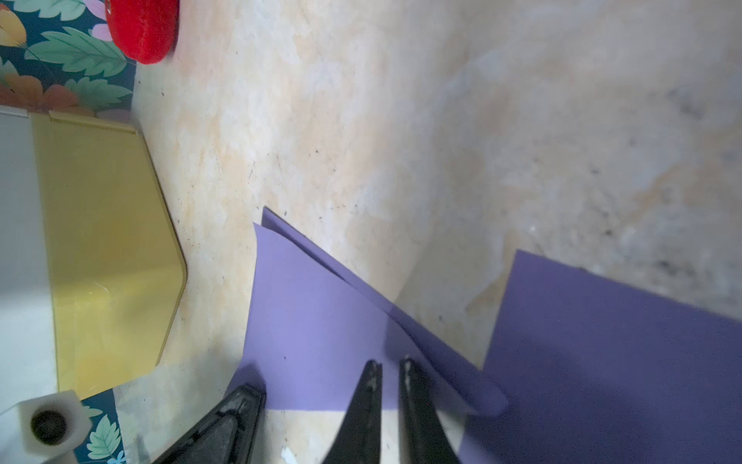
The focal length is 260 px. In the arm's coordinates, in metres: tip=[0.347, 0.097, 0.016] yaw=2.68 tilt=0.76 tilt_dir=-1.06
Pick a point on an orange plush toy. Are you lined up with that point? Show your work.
Orange plush toy: at (143, 21)
Where the gripper would land if lowered straight down: (393, 366)
Error right in the image ≈ -0.211 m
Error up in the image ≈ 0.184 m
Image right, in the arm's axes = (cos(yaw), sin(yaw)) = (cos(2.68), sin(2.68)) = (-0.895, 0.445)
Image up, in the arm's axes = (-sin(yaw), cos(yaw)) = (-0.445, -0.895)
Move = error right · image right + error up · image up = -0.211 · (-0.895, 0.445) + 0.184 · (-0.445, -0.895) = (0.107, -0.259) m
Goal = tip + move = (0.347, 0.097) + (0.107, -0.259) = (0.454, -0.162) m
Distance to move = √(0.107² + (-0.259)²) = 0.280 m
Lined up (within 0.02 m)? 0.280 ≥ 0.02, so no
